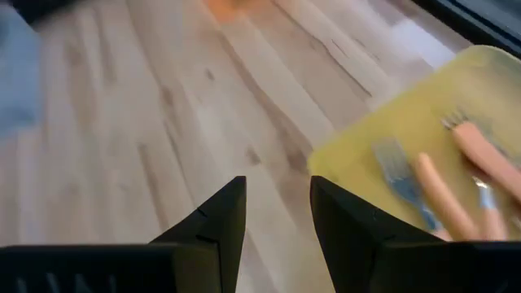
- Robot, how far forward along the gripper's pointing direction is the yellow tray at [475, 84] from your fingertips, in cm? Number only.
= 14.9
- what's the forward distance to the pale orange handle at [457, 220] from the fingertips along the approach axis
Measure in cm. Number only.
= 8.3
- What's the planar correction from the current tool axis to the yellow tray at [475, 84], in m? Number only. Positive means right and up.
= [0.186, 0.024]
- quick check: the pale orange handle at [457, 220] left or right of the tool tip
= right
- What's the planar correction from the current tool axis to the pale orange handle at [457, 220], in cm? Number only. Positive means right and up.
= [14.9, -7.6]
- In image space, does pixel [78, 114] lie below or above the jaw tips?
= above
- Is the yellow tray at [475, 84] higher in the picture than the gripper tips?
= yes
